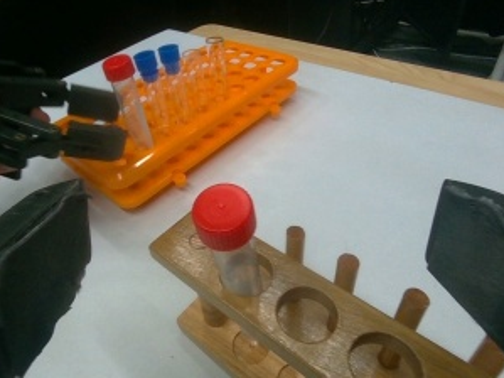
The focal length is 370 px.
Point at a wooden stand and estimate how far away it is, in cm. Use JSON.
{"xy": [300, 331], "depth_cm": 13.7}
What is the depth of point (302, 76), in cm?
45.4
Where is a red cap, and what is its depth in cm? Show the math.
Location: (221, 213)
Opposite edges: (224, 184), (224, 250)
Apparent size = 250 - 184 = 66 px
True size ≈ 2.2 cm
Depth = focal length · true size / apparent size = 370 · 2.2 / 66 = 12.3 cm
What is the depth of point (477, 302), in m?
0.076
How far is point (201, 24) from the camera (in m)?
1.643
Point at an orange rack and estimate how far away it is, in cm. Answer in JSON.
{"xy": [130, 179], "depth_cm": 28.1}
